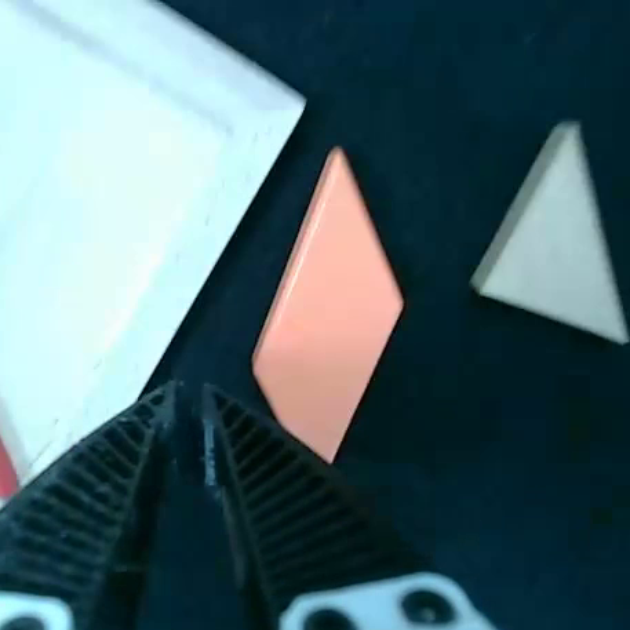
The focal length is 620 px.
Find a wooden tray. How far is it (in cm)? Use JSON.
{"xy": [251, 104], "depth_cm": 12.8}
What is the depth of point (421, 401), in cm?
15.4
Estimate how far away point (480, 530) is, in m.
0.167
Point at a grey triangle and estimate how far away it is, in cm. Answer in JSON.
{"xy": [560, 248], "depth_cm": 13.3}
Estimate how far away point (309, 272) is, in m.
0.139
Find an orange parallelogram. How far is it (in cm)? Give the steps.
Position in the image: (330, 310)
Edges: (280, 284), (393, 327)
Span in pixels = sqrt((393 - 280)^2 + (327 - 284)^2) = 121 px
Real span: about 2.8 cm
Distance = focal length * real span / span in pixels = 620 * 2.8 / 121 = 14.3 cm
